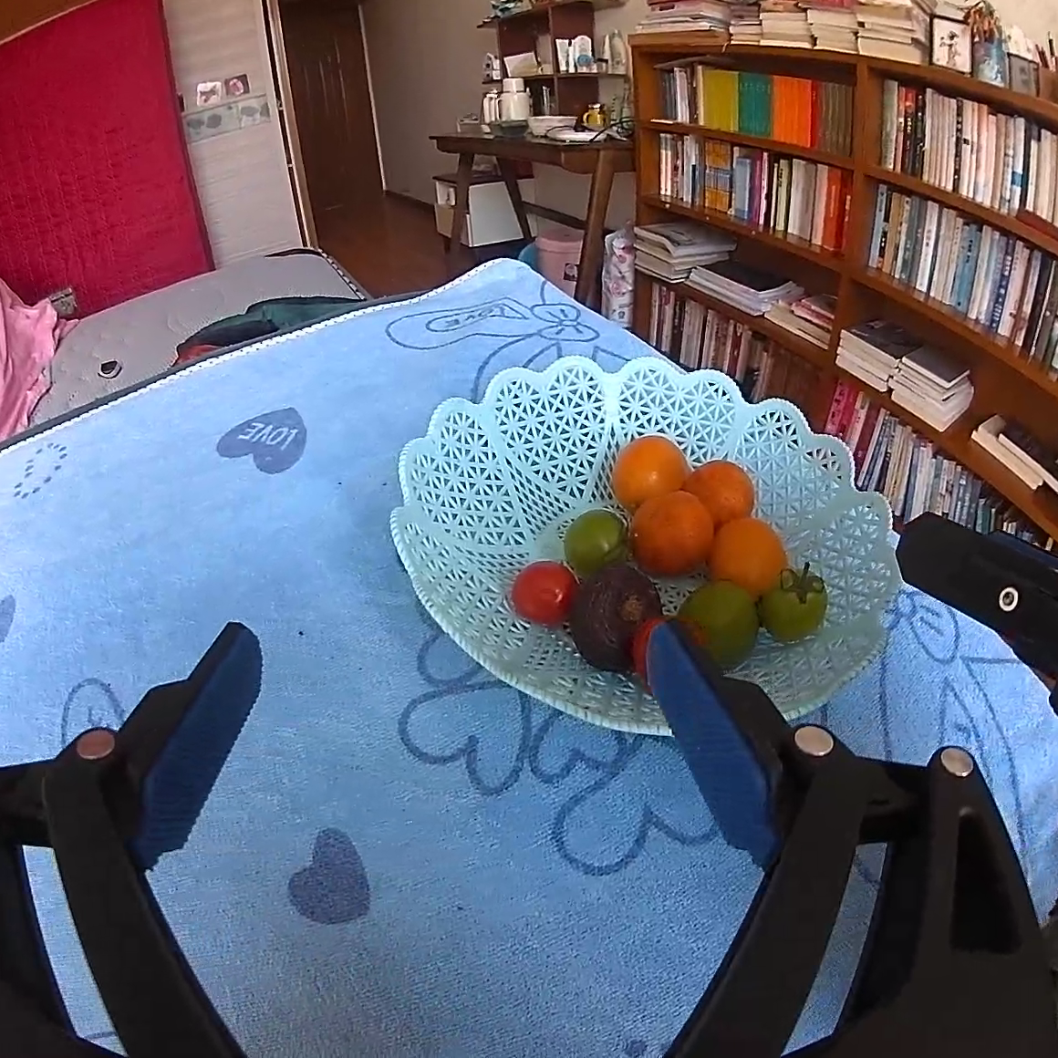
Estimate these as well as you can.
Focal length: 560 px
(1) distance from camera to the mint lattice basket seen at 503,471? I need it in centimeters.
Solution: Roughly 28 centimeters.
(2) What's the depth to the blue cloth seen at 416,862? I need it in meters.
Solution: Roughly 0.16 meters.
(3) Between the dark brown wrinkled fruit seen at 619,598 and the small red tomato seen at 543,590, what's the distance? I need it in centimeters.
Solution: Roughly 3 centimeters.
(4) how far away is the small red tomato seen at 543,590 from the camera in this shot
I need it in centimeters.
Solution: Roughly 22 centimeters.
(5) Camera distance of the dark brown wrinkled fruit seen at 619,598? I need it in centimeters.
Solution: Roughly 20 centimeters.
